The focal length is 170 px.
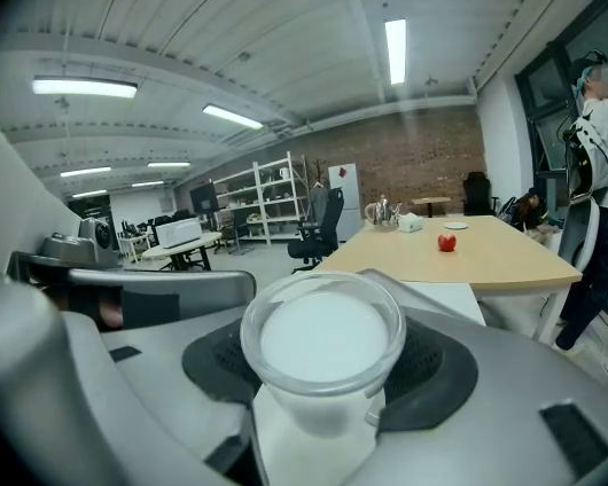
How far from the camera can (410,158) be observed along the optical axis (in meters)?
2.641

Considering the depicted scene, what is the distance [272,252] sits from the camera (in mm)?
3563

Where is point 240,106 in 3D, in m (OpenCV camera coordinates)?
(-1.198, -2.335, 2.444)

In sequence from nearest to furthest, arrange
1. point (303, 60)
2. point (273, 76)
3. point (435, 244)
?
point (435, 244) → point (303, 60) → point (273, 76)

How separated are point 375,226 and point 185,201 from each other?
27.031 ft

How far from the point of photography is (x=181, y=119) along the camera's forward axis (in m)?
2.427

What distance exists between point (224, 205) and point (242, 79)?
372.3 cm

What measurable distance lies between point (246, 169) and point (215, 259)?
8.583ft

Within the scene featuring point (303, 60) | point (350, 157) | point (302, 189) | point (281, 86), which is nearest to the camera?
point (303, 60)

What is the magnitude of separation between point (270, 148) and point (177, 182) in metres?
5.008

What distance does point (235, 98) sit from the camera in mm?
1967

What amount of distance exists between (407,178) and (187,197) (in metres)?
7.974

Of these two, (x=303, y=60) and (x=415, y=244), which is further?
(x=303, y=60)

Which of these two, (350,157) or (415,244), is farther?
(350,157)

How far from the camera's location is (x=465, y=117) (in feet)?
6.044

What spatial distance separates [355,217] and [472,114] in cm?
307.0

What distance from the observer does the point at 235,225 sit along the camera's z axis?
12.138 ft

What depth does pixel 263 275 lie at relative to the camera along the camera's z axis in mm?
2621

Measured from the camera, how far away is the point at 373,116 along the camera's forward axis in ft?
8.582

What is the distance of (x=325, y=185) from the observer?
3.603m

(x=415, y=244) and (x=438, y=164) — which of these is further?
(x=438, y=164)

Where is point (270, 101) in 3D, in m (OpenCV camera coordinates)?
(-0.669, -2.427, 2.448)

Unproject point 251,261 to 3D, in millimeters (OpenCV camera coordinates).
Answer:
(-980, 363, 3274)
